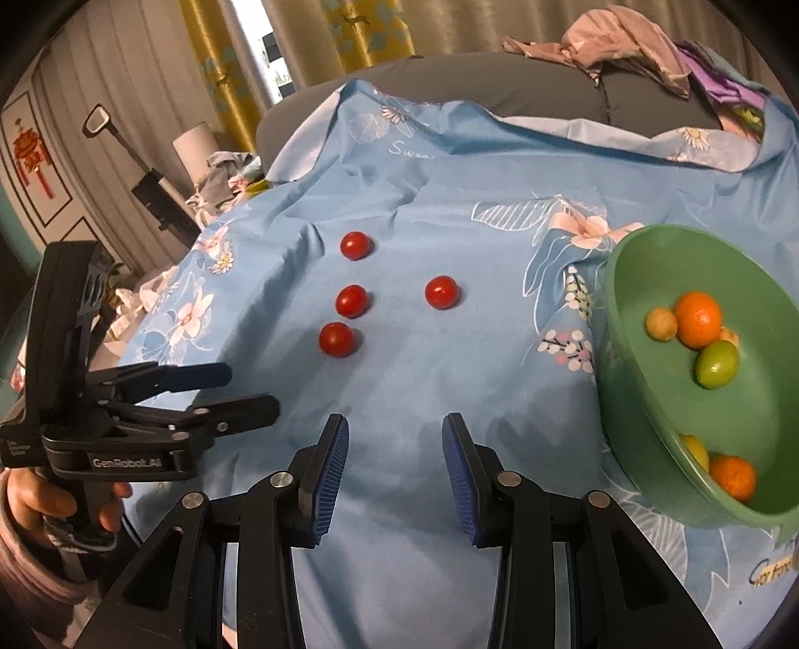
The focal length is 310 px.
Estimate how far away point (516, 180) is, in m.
0.357
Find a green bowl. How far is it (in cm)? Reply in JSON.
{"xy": [653, 402], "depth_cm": 8.4}
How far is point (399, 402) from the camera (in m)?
0.204
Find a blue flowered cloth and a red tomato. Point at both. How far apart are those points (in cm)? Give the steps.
Blue flowered cloth: at (514, 210), depth ~ 26.8 cm
Red tomato: at (353, 298), depth ~ 25.7 cm
Difference across the image ~ 17.8 cm
Depth difference = 26.8 - 25.7 = 1.1 cm
Straight-line distance = sqrt(difference across the image**2 + depth difference**2) = sqrt(17.8**2 + 1.1**2) = 17.8 cm
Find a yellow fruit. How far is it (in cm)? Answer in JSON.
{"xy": [661, 323], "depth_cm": 16.3}
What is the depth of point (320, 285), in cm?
31.0
